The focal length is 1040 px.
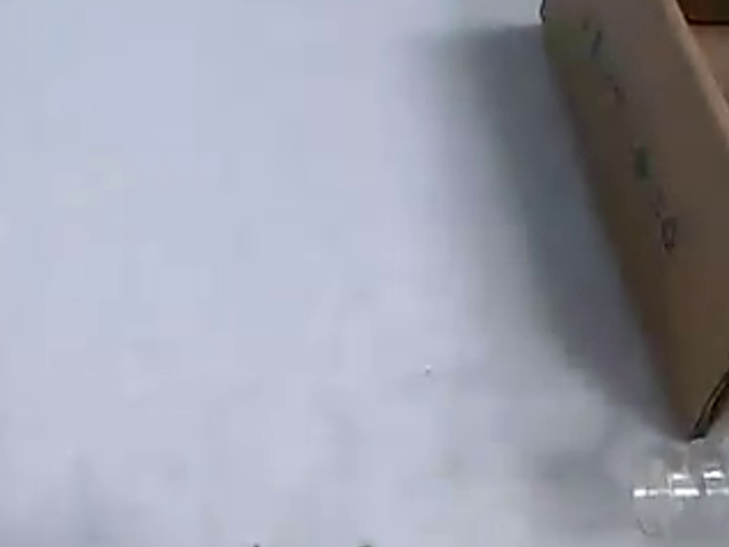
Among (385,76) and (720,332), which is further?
(385,76)

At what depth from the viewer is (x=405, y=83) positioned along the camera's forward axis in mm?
284

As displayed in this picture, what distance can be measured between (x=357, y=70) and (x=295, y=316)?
0.08 meters

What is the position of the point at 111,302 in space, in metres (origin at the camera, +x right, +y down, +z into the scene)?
(-0.056, 0.006, 0.227)

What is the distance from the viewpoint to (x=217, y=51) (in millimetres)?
280

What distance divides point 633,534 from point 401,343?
0.06 meters

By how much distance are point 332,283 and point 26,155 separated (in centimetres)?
8.0

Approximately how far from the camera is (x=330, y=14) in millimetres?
297

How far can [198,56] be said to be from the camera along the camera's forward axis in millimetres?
278

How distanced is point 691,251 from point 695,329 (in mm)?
18

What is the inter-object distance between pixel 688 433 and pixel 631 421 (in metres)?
0.01

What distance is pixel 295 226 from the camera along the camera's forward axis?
0.25m

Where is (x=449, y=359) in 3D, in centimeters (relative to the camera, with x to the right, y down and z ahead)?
(1.9, 1.9, 22.9)

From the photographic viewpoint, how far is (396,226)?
0.828 ft

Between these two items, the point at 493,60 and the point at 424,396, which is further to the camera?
the point at 493,60

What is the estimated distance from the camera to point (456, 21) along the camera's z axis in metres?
0.30

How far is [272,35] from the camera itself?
11.32 inches

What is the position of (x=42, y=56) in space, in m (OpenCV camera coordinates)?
(-0.082, -0.055, 0.271)

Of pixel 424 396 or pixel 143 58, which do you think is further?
pixel 143 58

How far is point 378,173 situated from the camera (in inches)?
10.33

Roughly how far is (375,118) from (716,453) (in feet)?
0.39
